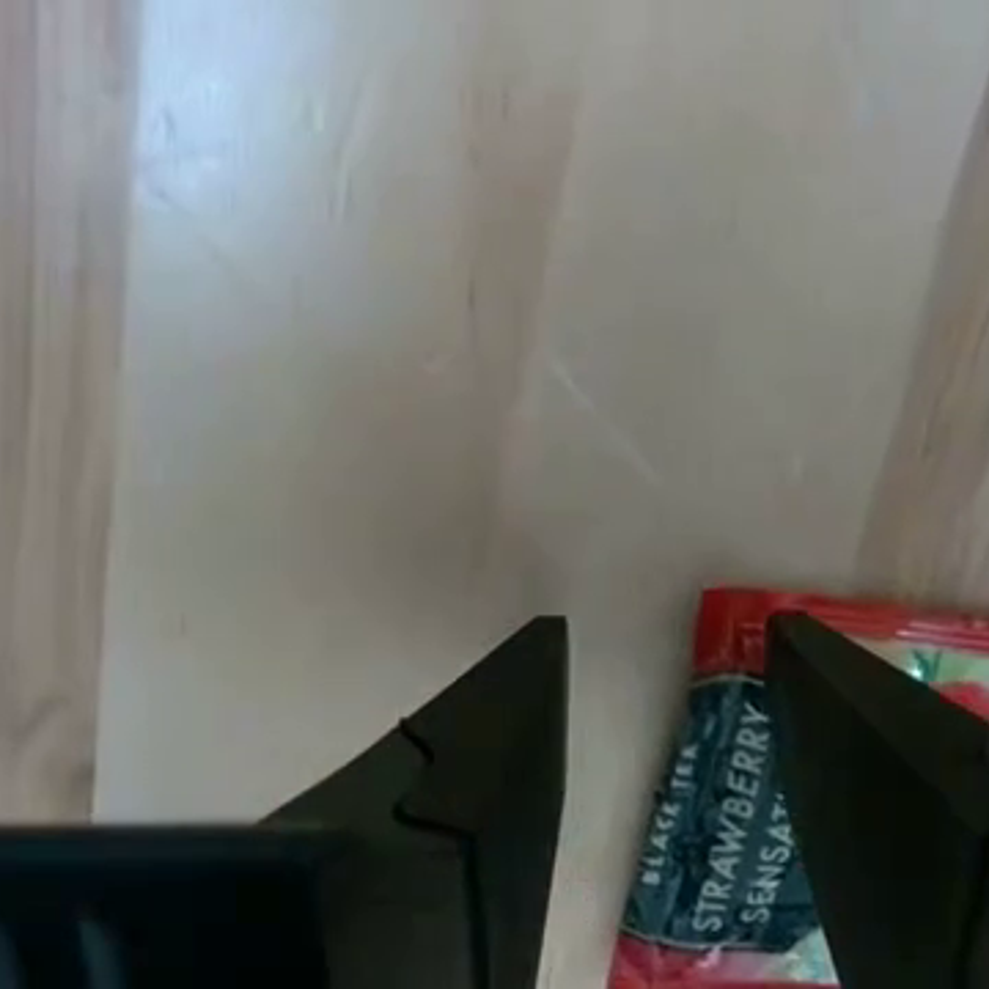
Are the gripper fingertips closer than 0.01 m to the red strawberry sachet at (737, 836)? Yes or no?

No

